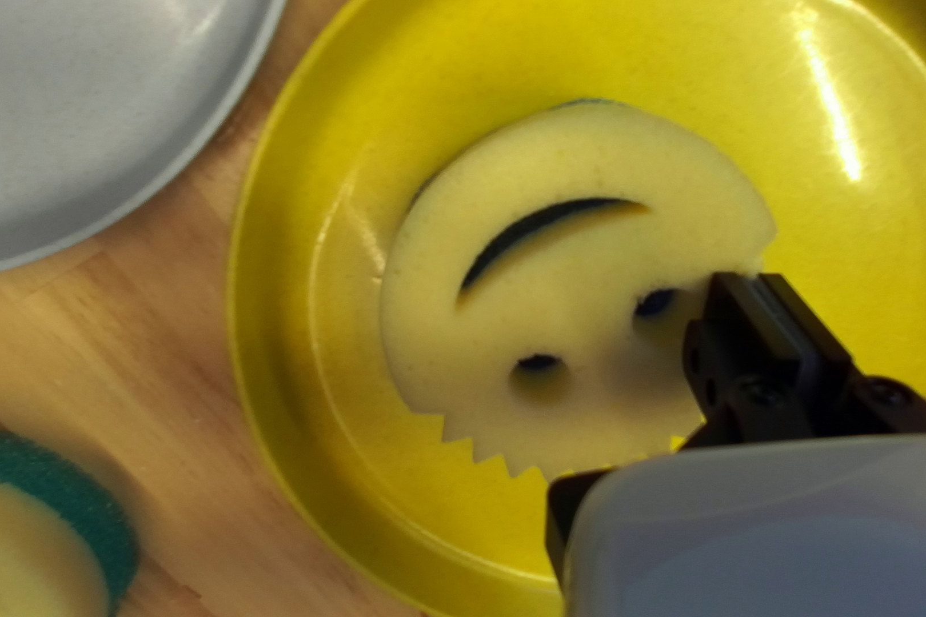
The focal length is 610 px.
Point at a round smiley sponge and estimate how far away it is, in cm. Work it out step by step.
Location: (571, 268)
Edge pixels: (496, 455), (636, 108)
Size in pixels = √((636 - 496)² + (455 - 108)²) = 374 px
Physical size ≈ 9.7 cm
Distance from the camera = focal length · physical size / size in pixels = 610 · 9.7 / 374 = 15.8 cm
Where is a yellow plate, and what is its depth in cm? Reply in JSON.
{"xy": [867, 69], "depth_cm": 17.1}
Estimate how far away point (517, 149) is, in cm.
13.4
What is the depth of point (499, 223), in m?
0.141
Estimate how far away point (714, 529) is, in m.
0.068
